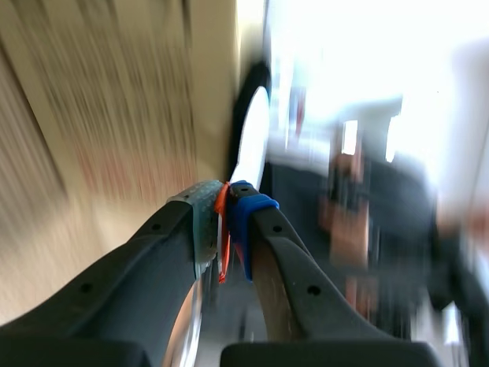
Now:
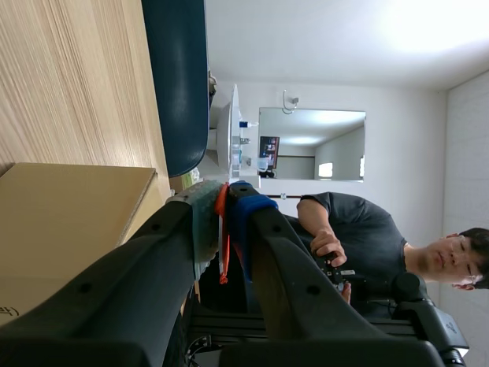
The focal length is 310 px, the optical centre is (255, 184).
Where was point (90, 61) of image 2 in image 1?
out of view
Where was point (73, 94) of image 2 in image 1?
out of view
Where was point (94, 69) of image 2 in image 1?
out of view
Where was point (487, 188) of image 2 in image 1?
out of view
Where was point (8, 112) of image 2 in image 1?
out of view
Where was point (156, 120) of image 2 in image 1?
out of view
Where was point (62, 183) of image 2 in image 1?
out of view
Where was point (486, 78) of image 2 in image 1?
out of view
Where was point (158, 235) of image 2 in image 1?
on the gripper
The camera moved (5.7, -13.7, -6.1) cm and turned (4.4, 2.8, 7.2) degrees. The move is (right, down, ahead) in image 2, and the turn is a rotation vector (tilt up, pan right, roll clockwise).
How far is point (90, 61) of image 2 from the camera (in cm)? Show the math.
In image 1: out of view, so can't triangulate
Estimated depth ~ 31.4 cm
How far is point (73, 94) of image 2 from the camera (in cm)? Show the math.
In image 1: out of view, so can't triangulate
Estimated depth ~ 28.7 cm
